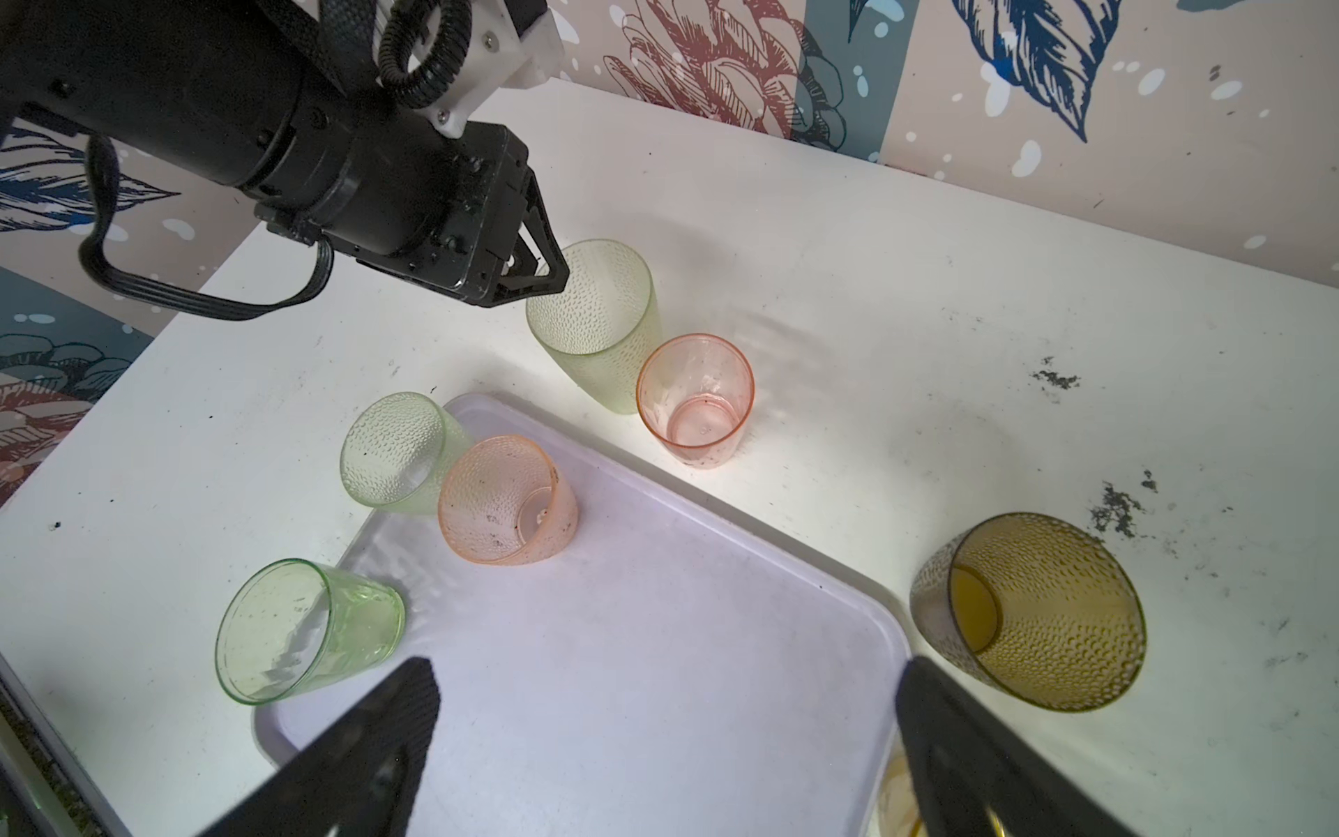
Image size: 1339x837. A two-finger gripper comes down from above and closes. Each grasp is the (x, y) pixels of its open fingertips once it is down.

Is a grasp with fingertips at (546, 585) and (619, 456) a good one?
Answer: No

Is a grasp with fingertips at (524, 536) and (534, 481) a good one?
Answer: No

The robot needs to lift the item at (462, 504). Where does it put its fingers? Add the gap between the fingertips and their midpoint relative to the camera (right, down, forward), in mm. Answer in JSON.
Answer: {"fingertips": [[482, 578], [551, 442]], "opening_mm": 90, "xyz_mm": [-98, 59, 306]}

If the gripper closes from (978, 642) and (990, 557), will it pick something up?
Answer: No

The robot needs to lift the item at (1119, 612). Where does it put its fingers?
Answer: [[980, 510], [1038, 720]]

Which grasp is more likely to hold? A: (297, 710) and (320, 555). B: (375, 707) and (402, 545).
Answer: A

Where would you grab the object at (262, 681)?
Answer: [[296, 714], [335, 550]]

